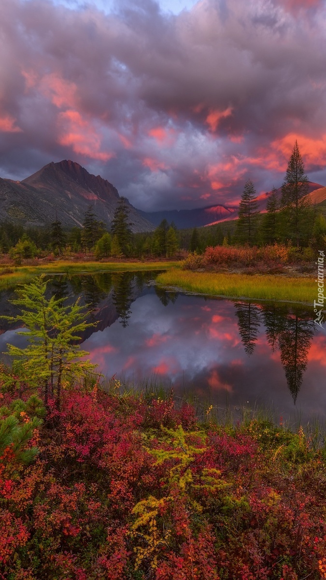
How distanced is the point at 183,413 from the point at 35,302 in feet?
15.2

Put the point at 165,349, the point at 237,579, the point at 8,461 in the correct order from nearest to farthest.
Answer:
the point at 237,579 → the point at 8,461 → the point at 165,349

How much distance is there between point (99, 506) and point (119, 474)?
48cm

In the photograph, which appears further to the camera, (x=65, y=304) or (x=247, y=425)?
(x=65, y=304)

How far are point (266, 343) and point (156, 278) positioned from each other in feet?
99.6

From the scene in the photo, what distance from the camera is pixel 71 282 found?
39.6 metres

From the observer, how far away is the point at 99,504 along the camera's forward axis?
336 centimetres

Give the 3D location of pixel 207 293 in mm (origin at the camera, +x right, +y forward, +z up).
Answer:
(4832, 28484, -390)

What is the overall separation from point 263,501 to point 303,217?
53.9 meters

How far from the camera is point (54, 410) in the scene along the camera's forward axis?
5.13m

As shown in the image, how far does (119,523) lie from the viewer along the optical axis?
3.34m

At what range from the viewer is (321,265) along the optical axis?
27000 mm

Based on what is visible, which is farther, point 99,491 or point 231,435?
point 231,435

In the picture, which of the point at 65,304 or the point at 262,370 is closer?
the point at 262,370

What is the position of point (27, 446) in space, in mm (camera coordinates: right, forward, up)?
(-2045, 4004, -2363)

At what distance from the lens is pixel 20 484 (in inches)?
138

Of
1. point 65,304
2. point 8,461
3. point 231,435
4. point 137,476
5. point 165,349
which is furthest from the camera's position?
point 65,304

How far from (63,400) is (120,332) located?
37.9 ft

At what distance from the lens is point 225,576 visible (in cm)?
276

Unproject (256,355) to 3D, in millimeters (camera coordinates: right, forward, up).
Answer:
(4338, 12320, -3068)

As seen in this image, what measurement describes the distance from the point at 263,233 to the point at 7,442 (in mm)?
68267

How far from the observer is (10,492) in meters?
3.12

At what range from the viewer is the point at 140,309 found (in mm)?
24250
